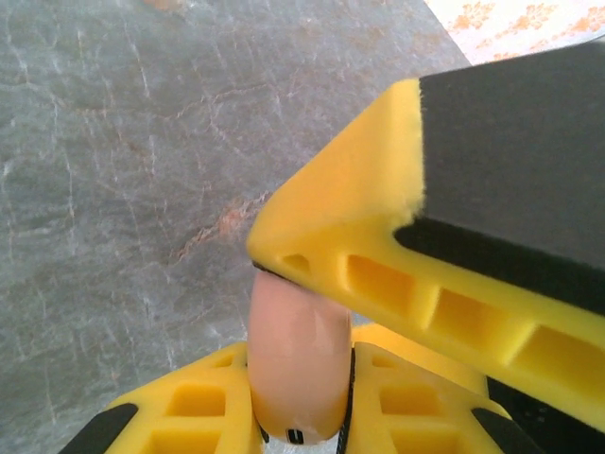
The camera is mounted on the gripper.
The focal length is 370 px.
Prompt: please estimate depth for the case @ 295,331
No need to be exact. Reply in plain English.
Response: 6 cm or so.

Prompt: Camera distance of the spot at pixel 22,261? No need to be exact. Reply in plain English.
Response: Around 11 cm.

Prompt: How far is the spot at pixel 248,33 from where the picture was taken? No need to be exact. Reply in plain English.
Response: Estimated at 20 cm.

